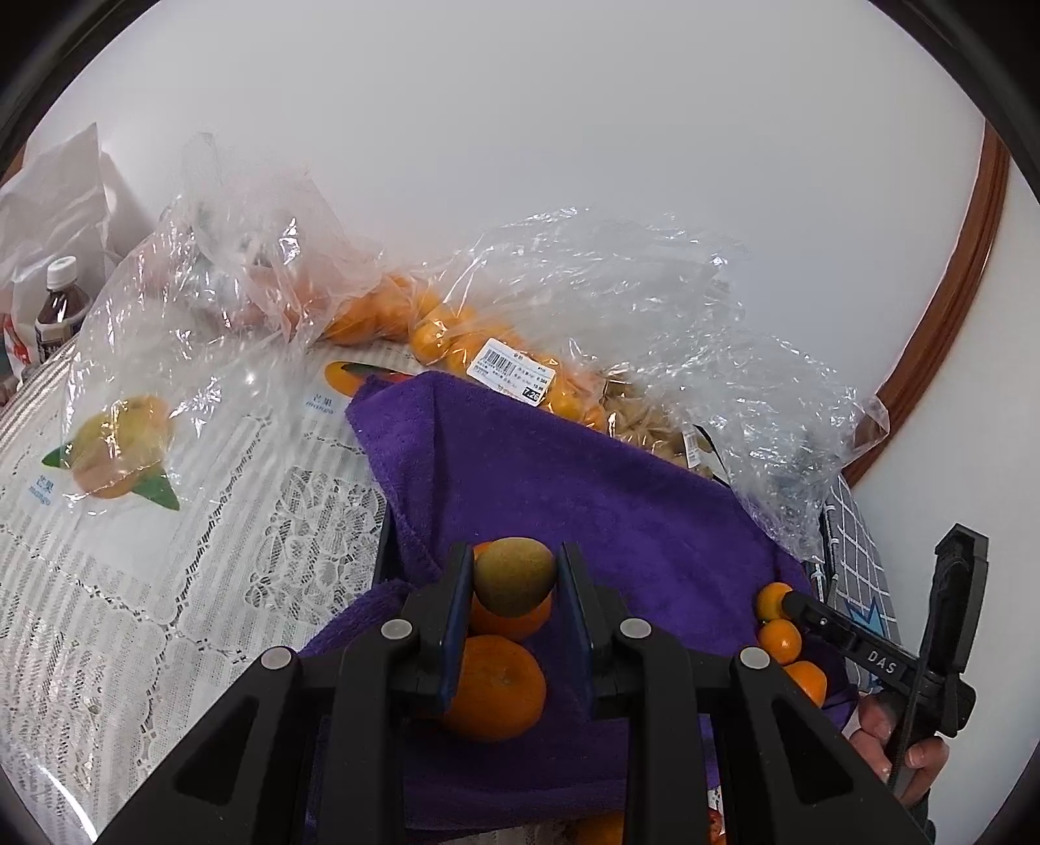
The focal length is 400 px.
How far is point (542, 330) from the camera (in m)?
0.32
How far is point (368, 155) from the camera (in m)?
0.27
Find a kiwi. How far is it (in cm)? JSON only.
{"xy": [514, 573], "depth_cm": 10.9}
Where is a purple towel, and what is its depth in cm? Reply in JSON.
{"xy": [471, 465], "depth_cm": 22.2}
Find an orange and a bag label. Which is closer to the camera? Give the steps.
Orange: pixel (500, 699), depth ≈ 11.0 cm
Bag label: pixel (500, 368), depth ≈ 29.3 cm
Compare the depths: 11.0 < 29.3
Closer: orange
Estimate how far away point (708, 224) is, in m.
0.33
